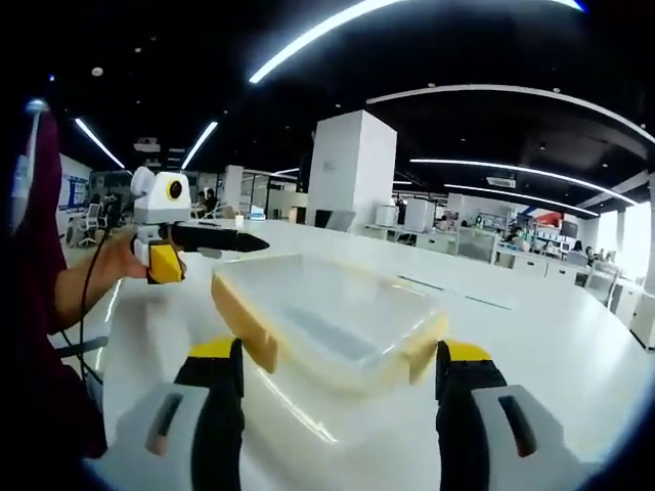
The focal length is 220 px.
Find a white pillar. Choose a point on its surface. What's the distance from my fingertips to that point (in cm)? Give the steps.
Where the fingertips would meet: at (358, 337), depth ≈ 12.8 cm
White pillar: at (353, 159), depth ≈ 318.4 cm
Ahead = object depth − fingertip depth = 318.4 − 12.8 = 305.6 cm
Right of the fingertips ≈ 19.9 cm
Down from the fingertips ≈ -146.4 cm
Straight-line distance = √(ahead² + right² + down²) = √(305.6² + 19.9² + (-146.4)²) = 339.4 cm
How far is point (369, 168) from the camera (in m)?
3.338
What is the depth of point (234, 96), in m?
2.704
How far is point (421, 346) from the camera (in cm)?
11.1
